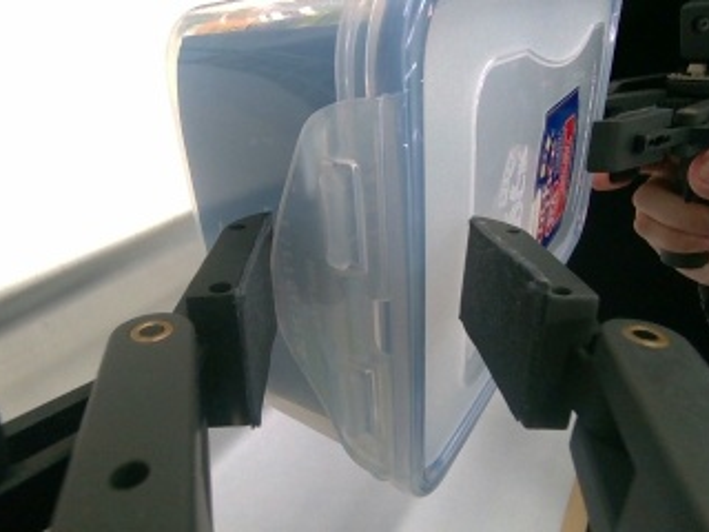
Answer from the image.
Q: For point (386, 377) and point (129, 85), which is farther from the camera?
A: Point (129, 85)
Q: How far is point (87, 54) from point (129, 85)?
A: Approximately 4.3 centimetres
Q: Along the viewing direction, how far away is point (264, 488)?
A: Approximately 30.4 centimetres
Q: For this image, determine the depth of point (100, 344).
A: Approximately 30.1 centimetres
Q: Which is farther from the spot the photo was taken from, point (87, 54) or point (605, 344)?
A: Point (87, 54)
